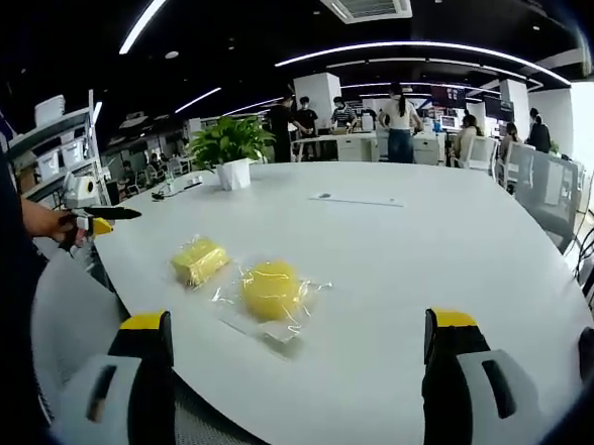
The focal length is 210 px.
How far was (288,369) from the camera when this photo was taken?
0.187 metres

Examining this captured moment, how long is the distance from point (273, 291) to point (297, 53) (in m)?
4.561

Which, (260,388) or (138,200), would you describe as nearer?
(260,388)

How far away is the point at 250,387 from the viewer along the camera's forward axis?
167mm

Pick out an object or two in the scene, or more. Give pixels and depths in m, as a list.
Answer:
- table [428, 244]: 0.357 m
- round block [271, 290]: 0.262 m
- potted plant [231, 148]: 0.812 m
- square block [199, 259]: 0.351 m

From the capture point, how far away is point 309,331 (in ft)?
0.768

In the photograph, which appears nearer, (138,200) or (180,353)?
(180,353)

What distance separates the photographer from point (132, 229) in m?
0.667

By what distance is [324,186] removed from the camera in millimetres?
796

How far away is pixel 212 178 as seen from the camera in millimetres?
1368

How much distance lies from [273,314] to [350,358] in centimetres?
11.0

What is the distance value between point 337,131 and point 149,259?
3.885 m

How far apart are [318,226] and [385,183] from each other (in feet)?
1.362

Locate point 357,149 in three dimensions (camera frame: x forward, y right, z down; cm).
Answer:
(297.6, 90.1, -109.2)

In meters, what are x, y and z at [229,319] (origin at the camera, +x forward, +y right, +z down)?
(0.264, -0.093, 0.135)

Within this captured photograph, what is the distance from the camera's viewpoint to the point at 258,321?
0.257m

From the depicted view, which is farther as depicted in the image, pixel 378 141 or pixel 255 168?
pixel 378 141

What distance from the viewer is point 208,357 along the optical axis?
0.666ft
